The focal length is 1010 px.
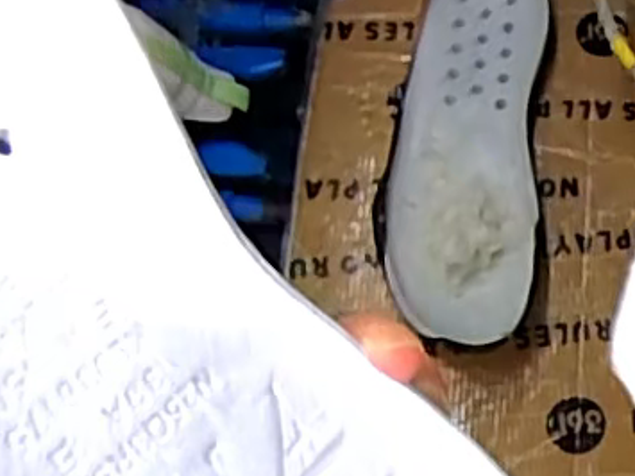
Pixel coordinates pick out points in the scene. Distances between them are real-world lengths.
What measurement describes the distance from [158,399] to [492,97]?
18.02 inches

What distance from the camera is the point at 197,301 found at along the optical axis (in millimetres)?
208

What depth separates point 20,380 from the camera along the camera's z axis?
0.617 ft

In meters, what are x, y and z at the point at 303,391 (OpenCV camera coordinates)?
(-0.002, 0.033, 0.225)

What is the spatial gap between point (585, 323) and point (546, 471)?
91 mm

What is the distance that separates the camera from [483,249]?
1.902 ft

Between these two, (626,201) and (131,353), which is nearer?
(131,353)

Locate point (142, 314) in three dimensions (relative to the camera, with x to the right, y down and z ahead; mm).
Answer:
(-32, 14, 203)

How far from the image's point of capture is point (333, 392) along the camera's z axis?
0.228m

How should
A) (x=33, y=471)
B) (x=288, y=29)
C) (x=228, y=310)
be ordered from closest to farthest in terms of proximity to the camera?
(x=33, y=471)
(x=228, y=310)
(x=288, y=29)

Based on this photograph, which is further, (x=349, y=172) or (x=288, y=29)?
(x=288, y=29)

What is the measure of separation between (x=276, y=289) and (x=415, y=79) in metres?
0.441

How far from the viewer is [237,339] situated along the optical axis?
213 millimetres

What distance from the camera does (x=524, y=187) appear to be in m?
0.591

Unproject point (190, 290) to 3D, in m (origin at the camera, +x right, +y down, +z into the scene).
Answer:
(-0.024, 0.010, 0.207)

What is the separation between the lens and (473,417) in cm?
58.6

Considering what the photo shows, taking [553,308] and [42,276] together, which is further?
[553,308]

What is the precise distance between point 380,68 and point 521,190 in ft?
0.436

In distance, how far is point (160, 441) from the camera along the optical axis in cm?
20.2

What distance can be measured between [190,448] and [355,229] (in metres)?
0.431

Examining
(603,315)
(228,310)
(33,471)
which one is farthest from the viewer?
(603,315)

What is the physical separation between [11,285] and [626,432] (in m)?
0.455

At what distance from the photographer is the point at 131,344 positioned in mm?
202
